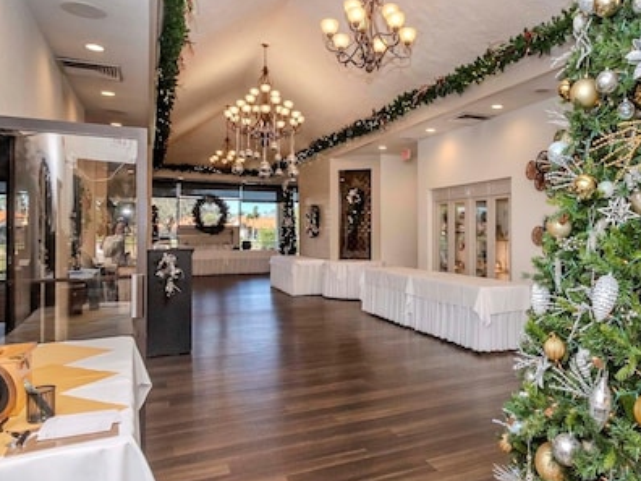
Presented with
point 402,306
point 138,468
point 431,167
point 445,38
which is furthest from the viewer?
point 431,167

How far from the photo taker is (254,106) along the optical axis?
8.33 m

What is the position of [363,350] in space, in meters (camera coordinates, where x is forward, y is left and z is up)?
(5.85, -0.53, -1.25)

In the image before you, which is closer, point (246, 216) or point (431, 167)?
point (431, 167)

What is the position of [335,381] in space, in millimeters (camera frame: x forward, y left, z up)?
(4765, -177, -1288)

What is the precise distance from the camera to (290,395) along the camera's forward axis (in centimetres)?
442

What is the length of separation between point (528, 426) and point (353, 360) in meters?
3.79

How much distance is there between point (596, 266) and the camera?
4.78 feet

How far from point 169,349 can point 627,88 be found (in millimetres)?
5422

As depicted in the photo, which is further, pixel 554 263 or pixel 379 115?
pixel 379 115

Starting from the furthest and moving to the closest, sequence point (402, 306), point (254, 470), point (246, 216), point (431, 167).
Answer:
point (246, 216), point (431, 167), point (402, 306), point (254, 470)

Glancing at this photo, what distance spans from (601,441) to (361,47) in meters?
4.31

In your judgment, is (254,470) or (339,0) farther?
(339,0)

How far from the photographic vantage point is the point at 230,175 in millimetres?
16186

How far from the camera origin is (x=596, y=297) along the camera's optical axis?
1445 mm

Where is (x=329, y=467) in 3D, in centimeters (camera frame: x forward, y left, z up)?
(314, -8, -134)

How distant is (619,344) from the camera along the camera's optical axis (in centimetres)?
139

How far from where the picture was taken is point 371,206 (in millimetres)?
10898

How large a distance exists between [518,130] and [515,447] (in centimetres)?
552

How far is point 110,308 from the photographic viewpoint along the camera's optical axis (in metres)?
3.86

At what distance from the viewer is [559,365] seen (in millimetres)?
1667

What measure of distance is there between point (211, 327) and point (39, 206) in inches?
149

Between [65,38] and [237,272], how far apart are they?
37.7 feet
